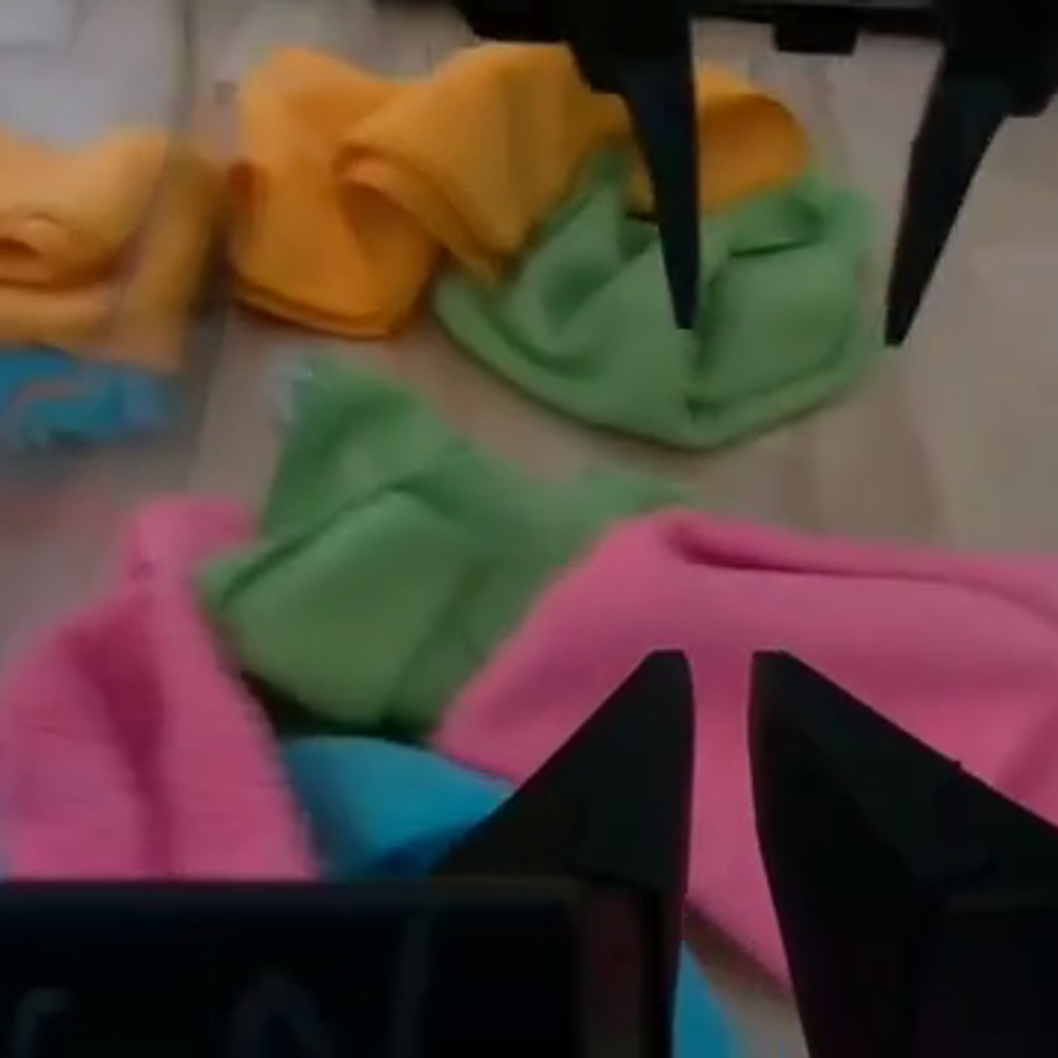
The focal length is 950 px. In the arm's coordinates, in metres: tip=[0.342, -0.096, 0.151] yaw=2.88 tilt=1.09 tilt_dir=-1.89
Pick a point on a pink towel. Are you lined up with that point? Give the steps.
Pink towel: pixel (119, 739)
Spot straight below the gripper: (618, 1056)
Gap right in the image ≈ -0.112 m
Gap up in the image ≈ 0.043 m
Image right, in the arm's axes = (cos(yaw), sin(yaw)) = (cos(2.88), sin(2.88)) = (-0.966, 0.259)
Image up, in the arm's axes = (-sin(yaw), cos(yaw)) = (-0.259, -0.966)
Move = gap right × image right + gap up × image up = -0.112 × (-0.966, 0.259) + 0.043 × (-0.259, -0.966) = (0.097, -0.071) m
New position = tip + move = (0.342, -0.096) + (0.097, -0.071) = (0.439, -0.167) m
Length of the move = √(0.097² + (-0.071)²) = 0.120 m
Lined up (within 0.02 m)? 0.120 ≥ 0.02, so no
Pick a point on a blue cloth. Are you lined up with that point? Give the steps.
Blue cloth: pixel (98, 401)
Spot straight below the gripper: (618, 1056)
Gap right in the image ≈ -0.174 m
Gap up in the image ≈ 0.179 m
Image right, in the arm's axes = (cos(yaw), sin(yaw)) = (cos(2.88), sin(2.88)) = (-0.966, 0.259)
Image up, in the arm's axes = (-sin(yaw), cos(yaw)) = (-0.259, -0.966)
Move = gap right × image right + gap up × image up = -0.174 × (-0.966, 0.259) + 0.179 × (-0.259, -0.966) = (0.122, -0.218) m
New position = tip + move = (0.342, -0.096) + (0.122, -0.218) = (0.464, -0.314) m
Length of the move = √(0.122² + (-0.218)²) = 0.250 m
Lined up (within 0.02 m)? 0.250 ≥ 0.02, so no
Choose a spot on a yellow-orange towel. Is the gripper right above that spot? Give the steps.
Yellow-orange towel: pixel (392, 171)
Spot straight below the gripper: (618, 1056)
Gap right in the image ≈ -0.089 m
Gap up in the image ≈ 0.254 m
Image right, in the arm's axes = (cos(yaw), sin(yaw)) = (cos(2.88), sin(2.88)) = (-0.966, 0.259)
Image up, in the arm's axes = (-sin(yaw), cos(yaw)) = (-0.259, -0.966)
Move = gap right × image right + gap up × image up = -0.089 × (-0.966, 0.259) + 0.254 × (-0.259, -0.966) = (0.020, -0.268) m
New position = tip + move = (0.342, -0.096) + (0.020, -0.268) = (0.362, -0.364) m
Length of the move = √(0.020² + (-0.268)²) = 0.269 m
Lined up (within 0.02 m)? 0.269 ≥ 0.02, so no
